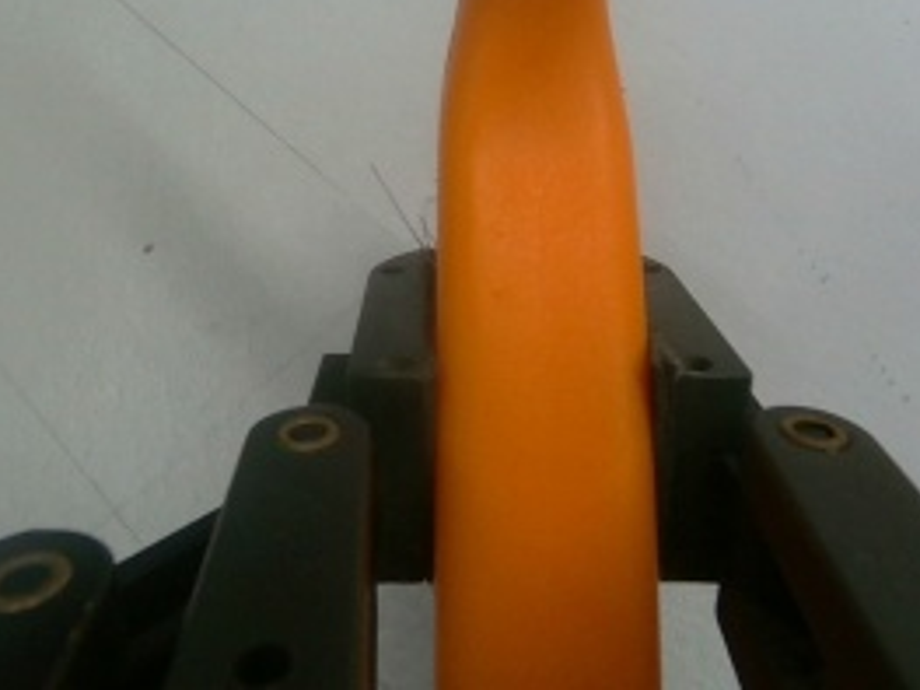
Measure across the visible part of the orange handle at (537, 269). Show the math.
True size ≈ 2.3 cm
Edges: (439, 269), (641, 269)
Apparent size = 641 - 439 = 202 px
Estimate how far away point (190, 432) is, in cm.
17.6
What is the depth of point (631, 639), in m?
0.072
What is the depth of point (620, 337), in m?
0.082
